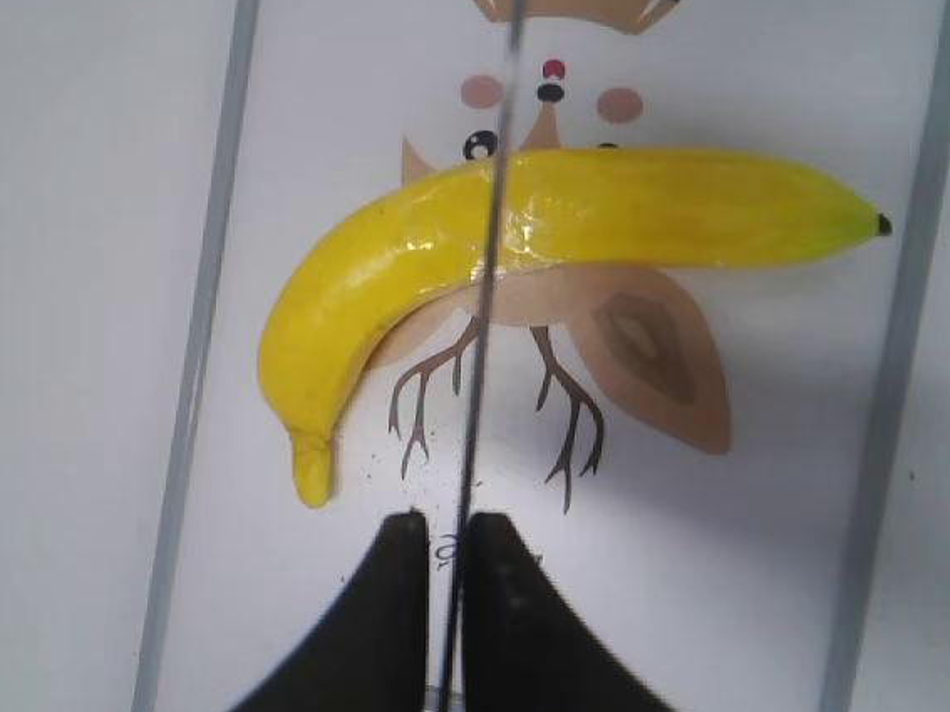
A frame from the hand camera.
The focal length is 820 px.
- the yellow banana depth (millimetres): 235
